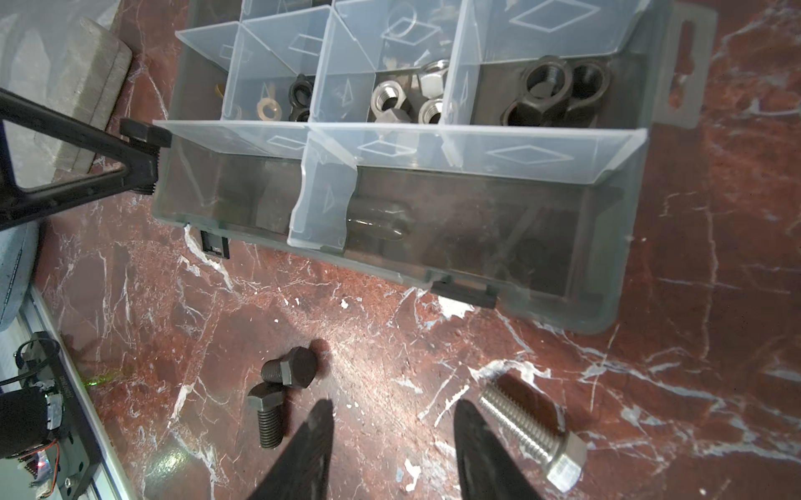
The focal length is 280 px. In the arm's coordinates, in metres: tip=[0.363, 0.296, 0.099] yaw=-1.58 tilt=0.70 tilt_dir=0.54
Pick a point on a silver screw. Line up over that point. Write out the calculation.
Silver screw: pixel (557, 452)
Where the gripper would land: (443, 355)
Gap right in the image ~ 0.057 m
Gap up in the image ~ -0.032 m
Image right, in the arm's axes = (cos(yaw), sin(yaw)) = (cos(-1.58), sin(-1.58)) = (-0.009, -1.000)
Image up, in the arm's axes = (-sin(yaw), cos(yaw)) = (1.000, -0.009)
Move = gap right * image right + gap up * image up = 0.057 * (-0.009, -1.000) + (-0.032) * (1.000, -0.009) = (-0.033, -0.057) m
Goal = tip + move = (0.363, 0.296) + (-0.033, -0.057) = (0.330, 0.239) m
Length of the move = sqrt((-0.033)**2 + (-0.057)**2) = 0.066 m
Lined up before the move (within 0.02 m)? 0.066 >= 0.02, so no
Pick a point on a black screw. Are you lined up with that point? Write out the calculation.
Black screw: pixel (293, 370)
Where the gripper would land: (443, 355)
Gap right in the image ~ -0.097 m
Gap up in the image ~ -0.013 m
Image right, in the arm's axes = (cos(yaw), sin(yaw)) = (cos(-1.58), sin(-1.58)) = (-0.009, -1.000)
Image up, in the arm's axes = (-sin(yaw), cos(yaw)) = (1.000, -0.009)
Move = gap right * image right + gap up * image up = -0.097 * (-0.009, -1.000) + (-0.013) * (1.000, -0.009) = (-0.012, 0.097) m
Goal = tip + move = (0.363, 0.296) + (-0.012, 0.097) = (0.351, 0.393) m
Length of the move = sqrt((-0.012)**2 + 0.097**2) = 0.098 m
Lined up (within 0.02 m)? 0.098 >= 0.02, so no
